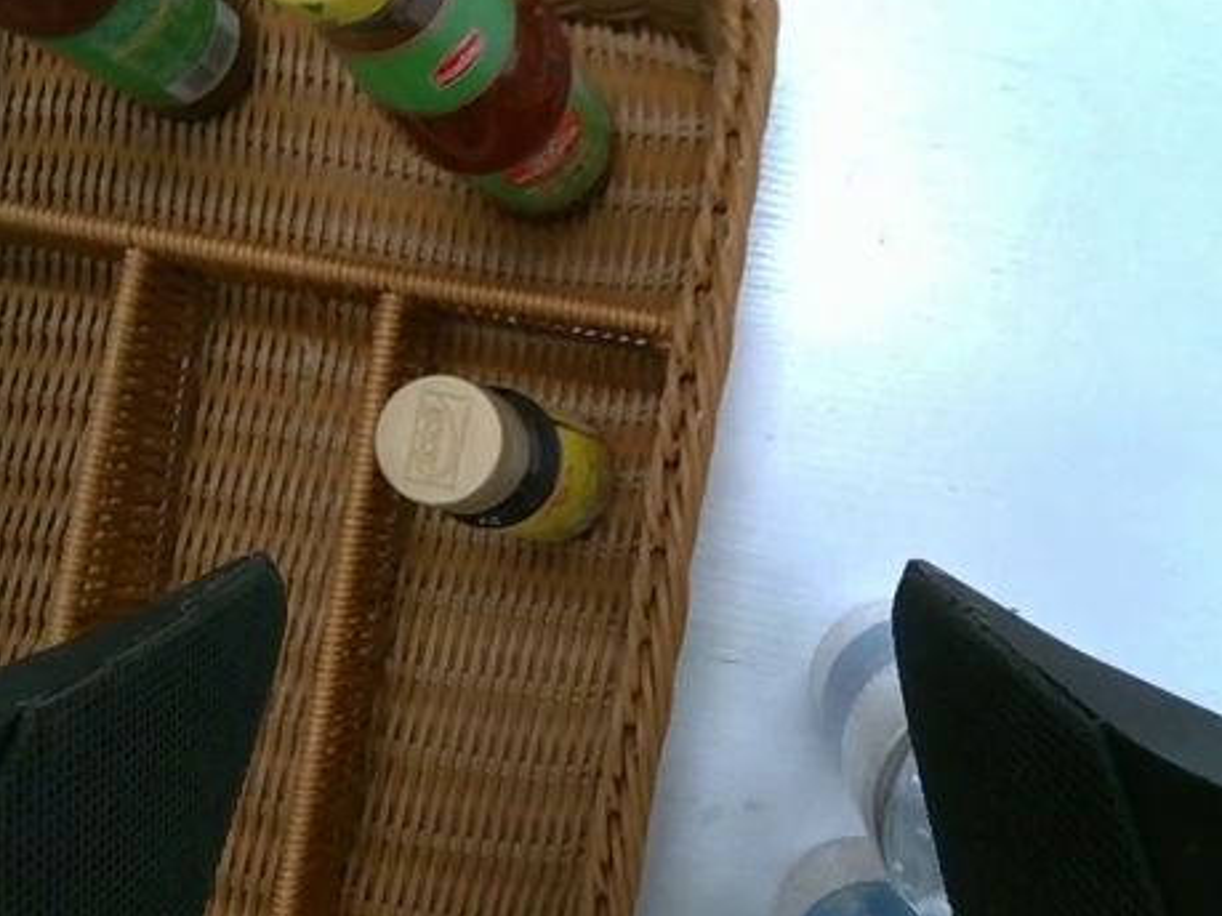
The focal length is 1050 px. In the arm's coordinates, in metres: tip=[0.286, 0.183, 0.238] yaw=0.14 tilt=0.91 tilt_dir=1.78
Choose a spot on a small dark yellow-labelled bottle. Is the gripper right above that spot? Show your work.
Small dark yellow-labelled bottle: at (483, 454)
Where the gripper would land: (651, 536)
Error right in the image ≈ -0.029 m
Error up in the image ≈ 0.020 m
Image right, in the arm's axes = (cos(yaw), sin(yaw)) = (cos(0.14), sin(0.14)) = (0.990, 0.140)
Image up, in the arm's axes = (-sin(yaw), cos(yaw)) = (-0.140, 0.990)
Move = error right × image right + error up × image up = -0.029 × (0.990, 0.140) + 0.020 × (-0.140, 0.990) = (-0.032, 0.016) m
Target = tip + move = (0.286, 0.183) + (-0.032, 0.016) = (0.254, 0.199) m
Length of the move = √((-0.032)² + 0.016²) = 0.036 m
Lined up (within 0.02 m)? 0.036 ≥ 0.02, so no
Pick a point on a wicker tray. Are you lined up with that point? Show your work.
Wicker tray: at (3, 219)
Where the gripper would land: (651, 536)
Error right in the image ≈ -0.204 m
Error up in the image ≈ 0.095 m
Image right, in the arm's axes = (cos(yaw), sin(yaw)) = (cos(0.14), sin(0.14)) = (0.990, 0.140)
Image up, in the arm's axes = (-sin(yaw), cos(yaw)) = (-0.140, 0.990)
Move = error right × image right + error up × image up = -0.204 × (0.990, 0.140) + 0.095 × (-0.140, 0.990) = (-0.215, 0.065) m
Target = tip + move = (0.286, 0.183) + (-0.215, 0.065) = (0.071, 0.248) m
Length of the move = √((-0.215)² + 0.065²) = 0.225 m
Lined up (within 0.02 m)? 0.225 ≥ 0.02, so no
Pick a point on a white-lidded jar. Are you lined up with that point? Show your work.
White-lidded jar: at (855, 677)
Where the gripper would land: (651, 536)
Error right in the image ≈ 0.060 m
Error up in the image ≈ -0.039 m
Image right, in the arm's axes = (cos(yaw), sin(yaw)) = (cos(0.14), sin(0.14)) = (0.990, 0.140)
Image up, in the arm's axes = (-sin(yaw), cos(yaw)) = (-0.140, 0.990)
Move = error right × image right + error up × image up = 0.060 × (0.990, 0.140) + (-0.039) × (-0.140, 0.990) = (0.065, -0.030) m
Target = tip + move = (0.286, 0.183) + (0.065, -0.030) = (0.351, 0.153) m
Length of the move = √(0.065² + (-0.030)²) = 0.072 m
Lined up (within 0.02 m)? 0.072 ≥ 0.02, so no
